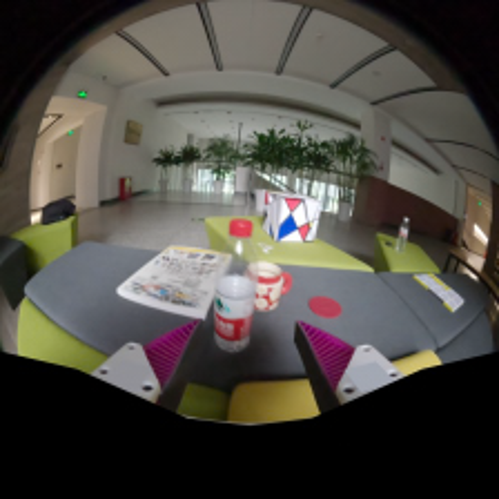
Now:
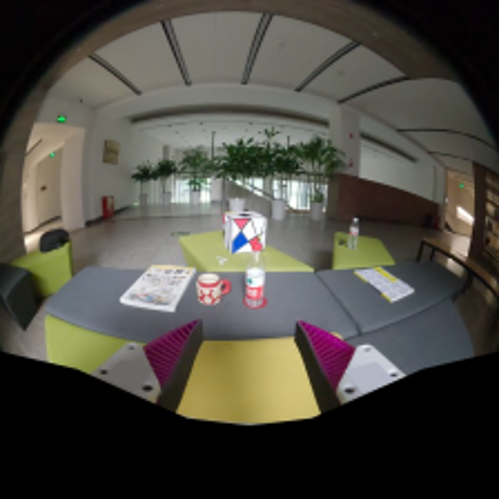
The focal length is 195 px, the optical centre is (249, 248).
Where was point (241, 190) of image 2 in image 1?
[268, 183]
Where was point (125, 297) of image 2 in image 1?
[126, 287]
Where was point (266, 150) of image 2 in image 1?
[297, 143]
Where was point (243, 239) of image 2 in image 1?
[293, 224]
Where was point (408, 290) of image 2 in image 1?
[461, 301]
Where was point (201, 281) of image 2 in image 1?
[256, 274]
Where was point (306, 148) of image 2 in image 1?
[339, 145]
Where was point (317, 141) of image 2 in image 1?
[350, 139]
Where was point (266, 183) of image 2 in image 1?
[291, 180]
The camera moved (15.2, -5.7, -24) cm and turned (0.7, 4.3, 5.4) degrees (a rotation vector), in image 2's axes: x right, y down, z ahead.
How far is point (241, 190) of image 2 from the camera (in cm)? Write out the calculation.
In image 1: (268, 183)
Lens distortion: small
Without the rotation = (268, 183) rotated by (-0.7, -4.3, -5.4) degrees = (247, 185)
Shift in x = 247 - 241 = 6 px, too small to triangulate
Depth ≈ 529.4 cm
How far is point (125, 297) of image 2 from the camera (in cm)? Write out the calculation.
In image 1: (126, 287)
Lens distortion: too large to triangulate
Depth ≈ 62.9 cm
